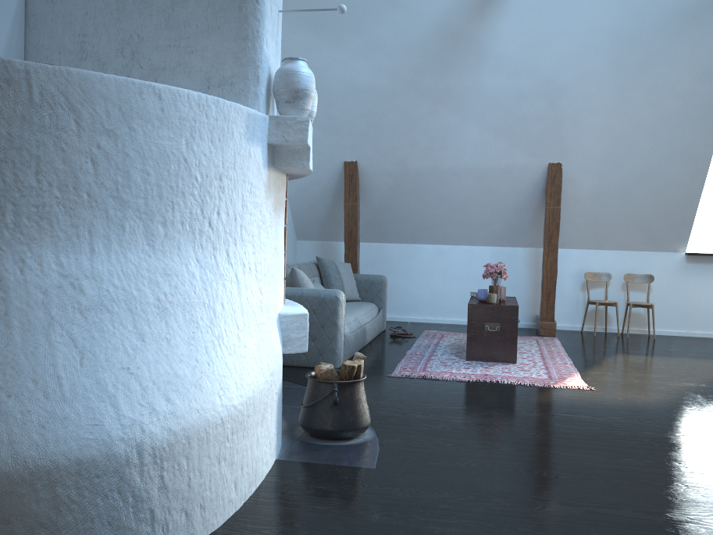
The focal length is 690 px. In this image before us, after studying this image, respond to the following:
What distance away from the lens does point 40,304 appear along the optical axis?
86.5 inches

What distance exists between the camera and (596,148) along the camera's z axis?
709 cm

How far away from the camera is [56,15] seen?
3.32 m

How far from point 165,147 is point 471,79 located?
483cm

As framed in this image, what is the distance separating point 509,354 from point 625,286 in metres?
2.82

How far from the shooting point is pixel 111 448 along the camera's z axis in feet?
6.75

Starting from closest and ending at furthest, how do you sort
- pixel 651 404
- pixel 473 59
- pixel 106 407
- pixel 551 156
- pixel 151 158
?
pixel 106 407, pixel 151 158, pixel 651 404, pixel 473 59, pixel 551 156

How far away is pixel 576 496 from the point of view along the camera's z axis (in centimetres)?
288

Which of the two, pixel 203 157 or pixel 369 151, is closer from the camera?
pixel 203 157

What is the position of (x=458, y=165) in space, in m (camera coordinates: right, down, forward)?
(1.11, -1.11, 7.53)

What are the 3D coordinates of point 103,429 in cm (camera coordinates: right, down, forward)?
(-75, 48, 207)

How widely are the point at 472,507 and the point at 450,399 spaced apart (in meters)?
1.79

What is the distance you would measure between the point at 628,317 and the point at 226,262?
20.8 feet

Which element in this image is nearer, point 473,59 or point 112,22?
point 112,22

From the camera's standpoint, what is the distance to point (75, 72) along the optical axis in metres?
2.33

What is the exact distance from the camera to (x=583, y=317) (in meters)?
8.06

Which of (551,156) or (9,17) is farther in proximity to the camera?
(551,156)

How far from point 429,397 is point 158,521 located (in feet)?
8.52

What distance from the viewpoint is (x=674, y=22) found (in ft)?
20.0

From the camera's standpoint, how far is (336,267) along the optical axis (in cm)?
724

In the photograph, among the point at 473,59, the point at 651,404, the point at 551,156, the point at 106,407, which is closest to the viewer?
the point at 106,407

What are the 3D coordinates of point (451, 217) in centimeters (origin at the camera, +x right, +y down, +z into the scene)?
(111, -58, 804)

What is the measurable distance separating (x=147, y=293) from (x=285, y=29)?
196 inches
